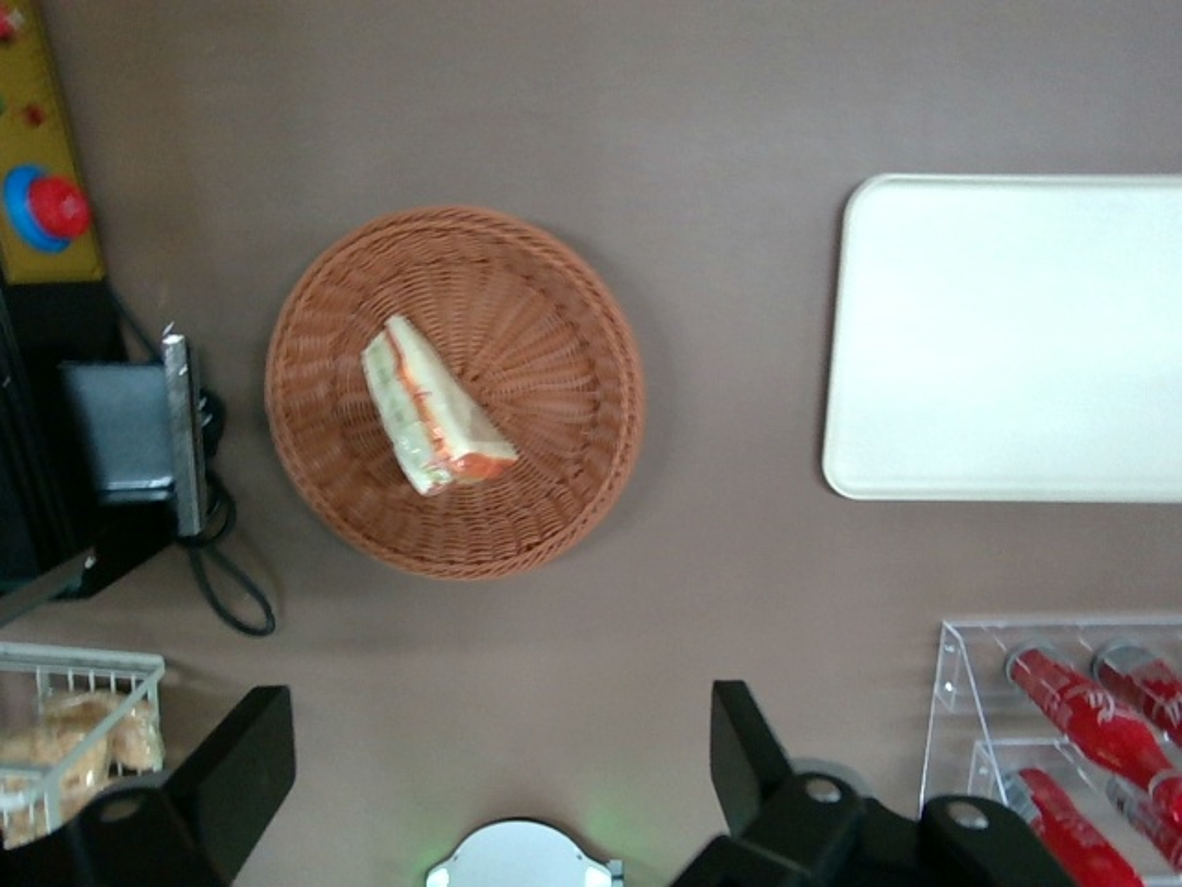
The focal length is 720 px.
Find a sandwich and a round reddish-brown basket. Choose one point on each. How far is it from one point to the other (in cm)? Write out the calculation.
Sandwich: at (434, 409), depth ≈ 50.9 cm
Round reddish-brown basket: at (556, 370), depth ≈ 58.7 cm
Offset in the image plane ≈ 9.0 cm
Depth offset = 58.7 - 50.9 = 7.8 cm
Total distance = sqrt(offset in the image plane^2 + depth offset^2) = sqrt(9.0^2 + 7.8^2) = 11.9 cm
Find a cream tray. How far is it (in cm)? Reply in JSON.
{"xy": [1007, 333], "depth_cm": 59.3}
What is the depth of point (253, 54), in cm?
54.1
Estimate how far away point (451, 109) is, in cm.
55.1
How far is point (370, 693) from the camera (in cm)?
68.7
